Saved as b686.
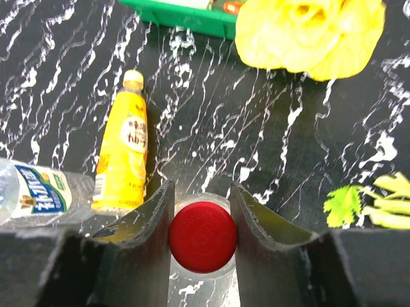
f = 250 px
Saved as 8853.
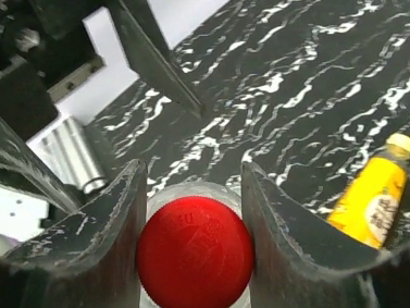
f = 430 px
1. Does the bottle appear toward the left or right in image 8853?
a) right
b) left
a
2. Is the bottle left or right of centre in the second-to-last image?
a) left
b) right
a
